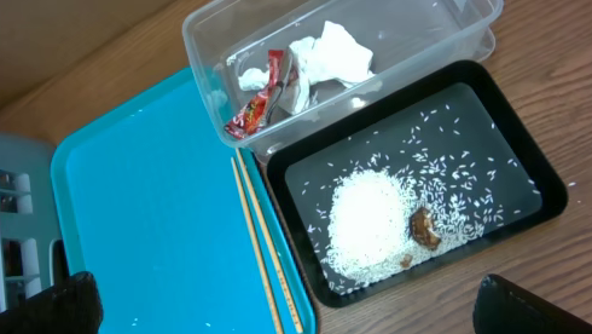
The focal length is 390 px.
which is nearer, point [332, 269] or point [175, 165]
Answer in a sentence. Point [332, 269] sits closer.
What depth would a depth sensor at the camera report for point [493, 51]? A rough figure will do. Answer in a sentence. I'd estimate 461 millimeters.
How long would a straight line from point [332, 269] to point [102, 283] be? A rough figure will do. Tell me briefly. Around 321 millimeters.
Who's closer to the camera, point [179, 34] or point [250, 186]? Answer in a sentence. I'd say point [250, 186].
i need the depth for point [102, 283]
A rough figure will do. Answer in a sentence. It's 536 millimeters away.
